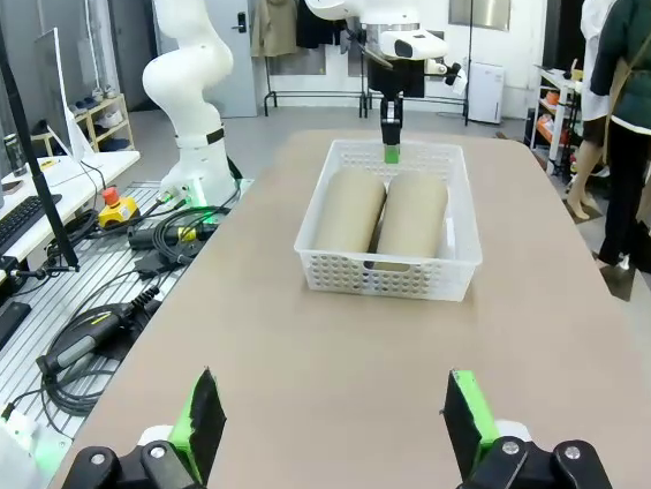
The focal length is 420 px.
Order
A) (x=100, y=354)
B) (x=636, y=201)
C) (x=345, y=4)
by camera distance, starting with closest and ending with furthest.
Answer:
(x=345, y=4) < (x=100, y=354) < (x=636, y=201)

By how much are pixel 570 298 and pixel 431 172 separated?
307 mm

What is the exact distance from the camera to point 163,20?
75.0cm

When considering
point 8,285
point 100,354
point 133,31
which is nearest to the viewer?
point 100,354

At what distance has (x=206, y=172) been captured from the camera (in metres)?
0.933

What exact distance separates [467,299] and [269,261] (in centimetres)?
26.9

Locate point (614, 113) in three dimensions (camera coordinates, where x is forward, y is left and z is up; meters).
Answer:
(1.423, -1.225, 0.566)

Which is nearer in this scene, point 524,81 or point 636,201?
point 636,201

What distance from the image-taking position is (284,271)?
0.555m

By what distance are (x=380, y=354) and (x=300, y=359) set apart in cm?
8.5

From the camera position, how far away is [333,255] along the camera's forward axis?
0.459 metres

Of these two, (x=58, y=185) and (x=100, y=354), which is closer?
(x=100, y=354)

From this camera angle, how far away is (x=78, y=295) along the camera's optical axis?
29.51 inches

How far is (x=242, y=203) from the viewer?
72.0 cm

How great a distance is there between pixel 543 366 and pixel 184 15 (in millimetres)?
875

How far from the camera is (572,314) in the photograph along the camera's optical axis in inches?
17.84

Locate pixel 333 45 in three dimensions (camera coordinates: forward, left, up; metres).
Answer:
(3.591, -0.071, 1.842)

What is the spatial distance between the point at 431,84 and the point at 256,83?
5.434 feet

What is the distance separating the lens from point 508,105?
3.658 meters

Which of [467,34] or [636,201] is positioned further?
[467,34]

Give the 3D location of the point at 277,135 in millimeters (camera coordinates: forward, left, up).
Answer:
(3384, 401, 903)

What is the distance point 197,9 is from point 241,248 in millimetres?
545

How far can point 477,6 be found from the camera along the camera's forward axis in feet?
10.472
